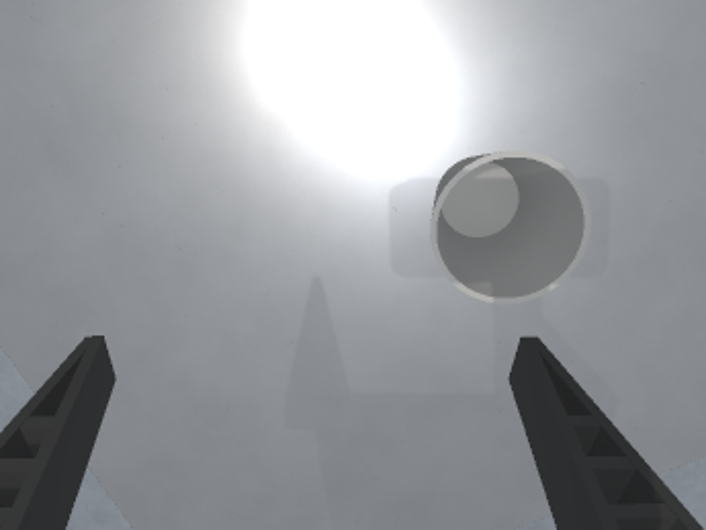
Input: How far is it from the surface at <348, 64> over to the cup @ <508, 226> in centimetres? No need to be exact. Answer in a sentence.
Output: It's about 14 cm.
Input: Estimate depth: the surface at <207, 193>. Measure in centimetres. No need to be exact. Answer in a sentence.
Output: Its depth is about 37 cm.
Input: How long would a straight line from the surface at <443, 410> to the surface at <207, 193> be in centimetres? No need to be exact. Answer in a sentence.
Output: The distance is about 21 cm.
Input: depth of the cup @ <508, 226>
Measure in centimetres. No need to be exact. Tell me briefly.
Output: Estimated at 36 cm.
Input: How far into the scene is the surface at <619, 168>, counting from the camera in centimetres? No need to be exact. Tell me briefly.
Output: 36 cm or so.
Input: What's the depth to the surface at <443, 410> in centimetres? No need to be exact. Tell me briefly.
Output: Roughly 41 cm from the viewpoint.
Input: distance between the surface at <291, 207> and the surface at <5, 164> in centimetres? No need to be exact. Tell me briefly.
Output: About 19 cm.
